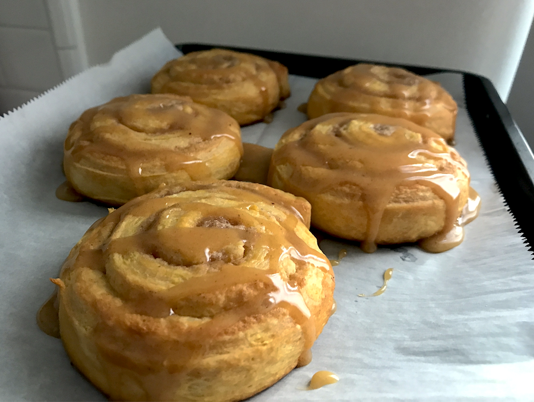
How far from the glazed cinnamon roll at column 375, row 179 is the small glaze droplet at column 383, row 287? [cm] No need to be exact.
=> 5 centimeters
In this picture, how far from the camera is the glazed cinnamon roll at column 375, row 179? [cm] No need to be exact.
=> 29 centimeters
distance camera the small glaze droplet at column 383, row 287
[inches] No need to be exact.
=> 11 inches
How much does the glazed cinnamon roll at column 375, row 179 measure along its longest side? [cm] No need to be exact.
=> 9 centimeters
